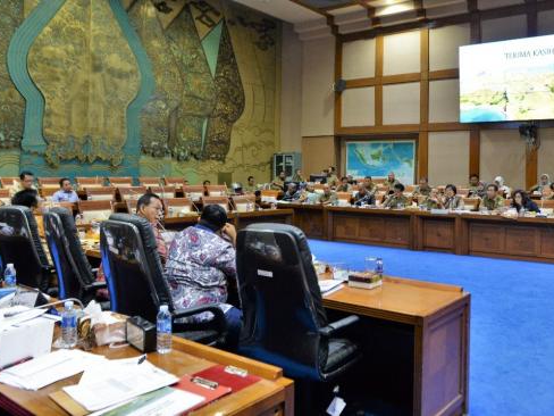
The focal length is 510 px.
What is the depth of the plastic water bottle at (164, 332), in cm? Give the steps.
Opposite edges: (164, 304), (164, 353)
Real size ≈ 15.7 cm
Size in pixels = 353 − 304 = 49 px
Distance = focal length × real size / size in pixels = 510 × 15.7 / 49 = 163.4 cm
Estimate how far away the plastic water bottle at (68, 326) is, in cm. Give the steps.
Opposite edges: (69, 299), (69, 347)
Real size ≈ 15.4 cm
Size in pixels = 347 − 299 = 48 px
Distance = focal length × real size / size in pixels = 510 × 15.4 / 48 = 163.6 cm
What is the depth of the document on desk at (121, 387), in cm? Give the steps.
Opposite edges: (64, 391), (178, 378)
Real size ≈ 30.4 cm
Size in pixels = √((178 − 64)² + (391 − 378)²) = 115 px
Distance = focal length × real size / size in pixels = 510 × 30.4 / 115 = 134.8 cm
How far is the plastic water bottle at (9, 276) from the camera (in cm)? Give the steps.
Opposite edges: (10, 263), (9, 287)
Real size ≈ 11.5 cm
Size in pixels = √((10 − 9)² + (287 − 263)²) = 24 px
Distance = focal length × real size / size in pixels = 510 × 11.5 / 24 = 244.4 cm
